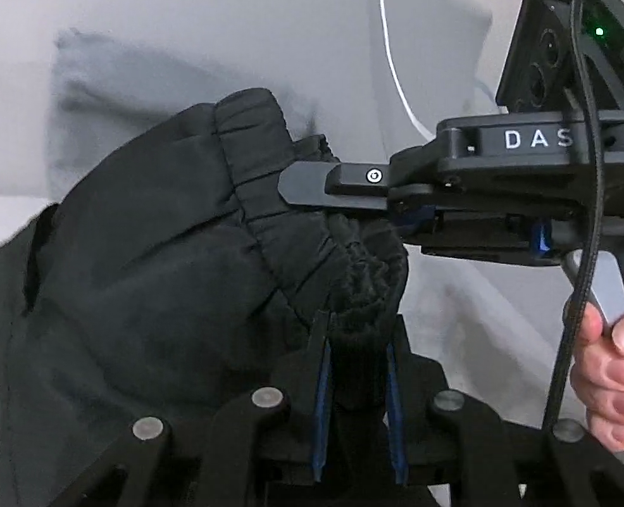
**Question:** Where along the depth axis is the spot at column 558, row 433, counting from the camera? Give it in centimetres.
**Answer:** 6.0 cm

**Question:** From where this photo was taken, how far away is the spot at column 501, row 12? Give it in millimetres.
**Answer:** 714 mm

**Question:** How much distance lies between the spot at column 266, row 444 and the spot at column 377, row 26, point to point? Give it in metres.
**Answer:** 0.562 m

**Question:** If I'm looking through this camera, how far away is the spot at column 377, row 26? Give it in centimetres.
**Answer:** 48.6 cm

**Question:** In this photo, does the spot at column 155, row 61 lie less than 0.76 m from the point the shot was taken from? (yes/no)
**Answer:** yes

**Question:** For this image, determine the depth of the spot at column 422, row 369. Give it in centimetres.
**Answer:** 9.0 cm

